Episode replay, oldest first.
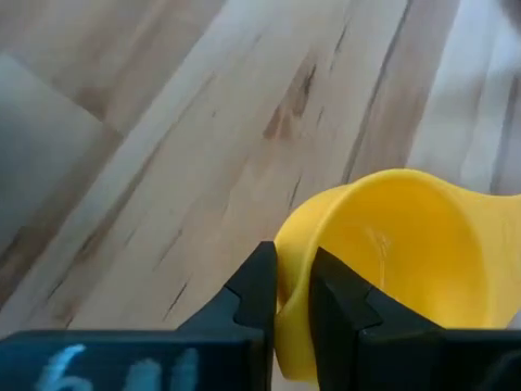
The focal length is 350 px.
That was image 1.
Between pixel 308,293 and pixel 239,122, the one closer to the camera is pixel 308,293.
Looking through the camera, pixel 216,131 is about 5.6 in away.
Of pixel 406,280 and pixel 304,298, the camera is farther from pixel 406,280.
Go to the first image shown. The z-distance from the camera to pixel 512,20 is 12.5 in.
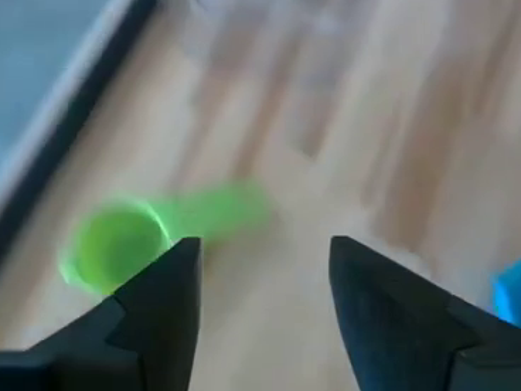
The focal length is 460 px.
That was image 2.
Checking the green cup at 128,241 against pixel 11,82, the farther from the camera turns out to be pixel 11,82.
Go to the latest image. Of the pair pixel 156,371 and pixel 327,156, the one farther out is pixel 327,156.
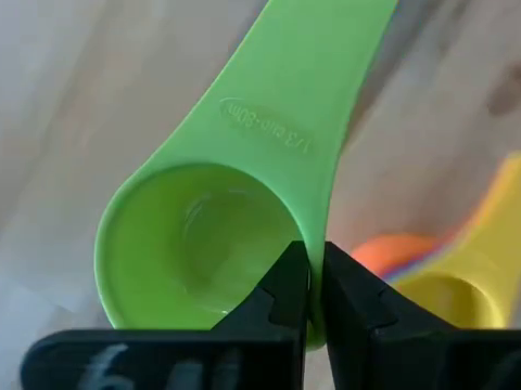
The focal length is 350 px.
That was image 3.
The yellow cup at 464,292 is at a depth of 6.5 in.
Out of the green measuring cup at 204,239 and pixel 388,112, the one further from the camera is pixel 388,112.
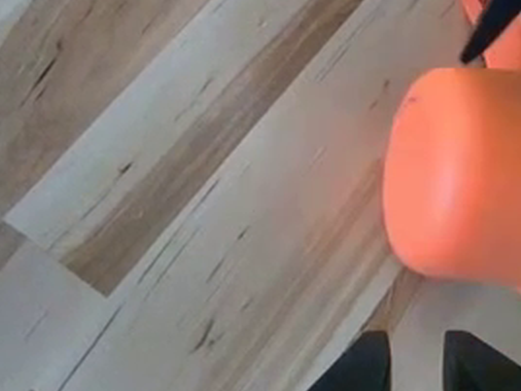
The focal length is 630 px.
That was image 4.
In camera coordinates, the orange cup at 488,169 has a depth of 7.9 in.
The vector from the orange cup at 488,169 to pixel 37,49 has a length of 6.4 in.
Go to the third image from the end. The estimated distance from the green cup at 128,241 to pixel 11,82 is 53.4 in.
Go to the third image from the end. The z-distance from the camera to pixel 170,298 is 2.9 in.
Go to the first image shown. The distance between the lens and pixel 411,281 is 5.0 in.
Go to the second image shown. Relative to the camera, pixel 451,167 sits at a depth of 13.8 in.
